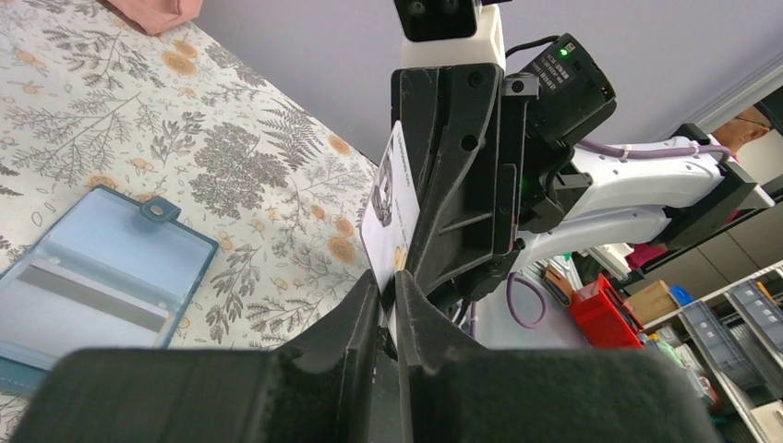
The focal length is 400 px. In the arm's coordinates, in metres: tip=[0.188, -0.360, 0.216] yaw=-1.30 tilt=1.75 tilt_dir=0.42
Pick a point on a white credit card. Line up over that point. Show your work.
White credit card: pixel (390, 219)
Going straight down, the gripper lands at: (387, 275)
Error right in the image ≈ -0.011 m
Error up in the image ≈ 0.009 m
Image right, in the arm's axes = (cos(yaw), sin(yaw)) = (cos(-1.30), sin(-1.30)) = (0.267, -0.964)
Image up, in the arm's axes = (-sin(yaw), cos(yaw)) = (0.964, 0.267)
Move = error right × image right + error up × image up = -0.011 × (0.267, -0.964) + 0.009 × (0.964, 0.267) = (0.006, 0.013) m
Target = tip + move = (0.188, -0.360) + (0.006, 0.013) = (0.194, -0.347) m
Distance to move = √(0.006² + 0.013²) = 0.014 m
Lined up before the move (within 0.02 m)? 0.014 < 0.02, so yes
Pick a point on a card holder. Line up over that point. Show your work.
Card holder: pixel (99, 286)
Going straight down, the gripper lands at: (387, 275)
Error right in the image ≈ -0.098 m
Error up in the image ≈ 0.078 m (measured in the arm's xy plane; from this camera angle, the point appears below the landing spot)
Image right, in the arm's axes = (cos(yaw), sin(yaw)) = (cos(-1.30), sin(-1.30)) = (0.267, -0.964)
Image up, in the arm's axes = (-sin(yaw), cos(yaw)) = (0.964, 0.267)
Move = error right × image right + error up × image up = -0.098 × (0.267, -0.964) + 0.078 × (0.964, 0.267) = (0.049, 0.115) m
Target = tip + move = (0.188, -0.360) + (0.049, 0.115) = (0.237, -0.245) m
Distance to move = √(0.049² + 0.115²) = 0.125 m
Lined up before the move (within 0.02 m)? 0.125 ≥ 0.02, so no
